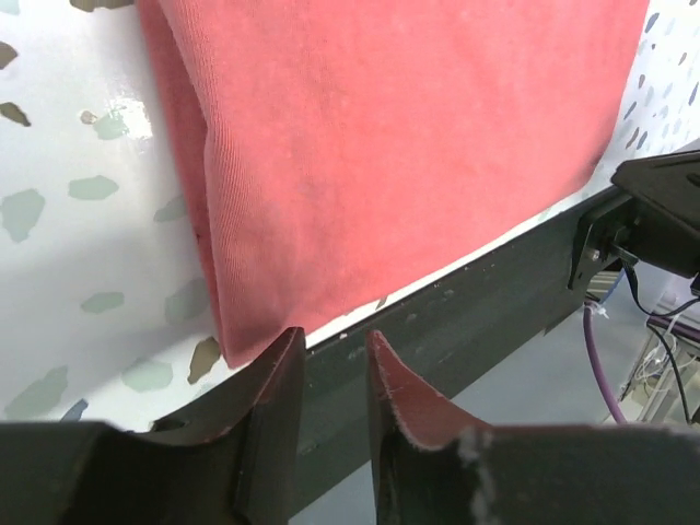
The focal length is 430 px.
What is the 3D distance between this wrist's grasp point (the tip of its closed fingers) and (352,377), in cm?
8.3

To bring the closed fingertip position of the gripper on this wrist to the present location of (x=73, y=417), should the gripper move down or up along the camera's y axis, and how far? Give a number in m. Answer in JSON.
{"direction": "down", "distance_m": 0.025}

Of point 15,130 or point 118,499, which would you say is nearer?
point 118,499

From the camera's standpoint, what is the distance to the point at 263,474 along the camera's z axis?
0.08 meters

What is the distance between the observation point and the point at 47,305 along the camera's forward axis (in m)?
0.12

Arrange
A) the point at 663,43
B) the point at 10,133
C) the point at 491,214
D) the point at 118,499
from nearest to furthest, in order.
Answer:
the point at 118,499 → the point at 10,133 → the point at 491,214 → the point at 663,43

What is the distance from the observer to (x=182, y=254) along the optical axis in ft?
0.46

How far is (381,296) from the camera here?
0.20 metres

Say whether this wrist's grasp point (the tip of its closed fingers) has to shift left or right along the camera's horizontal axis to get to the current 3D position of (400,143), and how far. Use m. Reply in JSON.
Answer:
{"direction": "right", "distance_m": 0.025}

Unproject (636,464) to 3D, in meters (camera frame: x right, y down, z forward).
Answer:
(0.021, 0.015, 0.032)

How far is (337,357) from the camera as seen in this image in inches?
8.26

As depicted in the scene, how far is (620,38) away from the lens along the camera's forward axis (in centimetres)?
22.4

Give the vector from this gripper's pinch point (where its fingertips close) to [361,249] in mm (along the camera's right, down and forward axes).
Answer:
(10, -31, 26)

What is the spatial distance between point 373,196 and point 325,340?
0.07 metres

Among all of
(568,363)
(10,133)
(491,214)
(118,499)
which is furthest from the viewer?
(568,363)

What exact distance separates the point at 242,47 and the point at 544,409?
49.9 cm

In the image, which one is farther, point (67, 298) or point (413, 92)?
point (413, 92)

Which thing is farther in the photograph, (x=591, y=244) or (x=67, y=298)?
(x=591, y=244)

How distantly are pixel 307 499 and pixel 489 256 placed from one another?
0.586ft

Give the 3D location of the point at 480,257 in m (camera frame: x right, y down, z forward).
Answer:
(0.075, -0.005, 0.259)

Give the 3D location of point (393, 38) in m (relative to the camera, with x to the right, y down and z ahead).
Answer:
(0.012, -0.077, 0.143)

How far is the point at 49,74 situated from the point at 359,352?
16.6 cm

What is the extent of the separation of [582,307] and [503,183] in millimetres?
267

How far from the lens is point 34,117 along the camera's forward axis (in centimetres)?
10.0

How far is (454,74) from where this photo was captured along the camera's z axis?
0.17 metres

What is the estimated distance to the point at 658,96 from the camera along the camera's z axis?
332mm

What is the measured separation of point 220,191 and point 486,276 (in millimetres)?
192
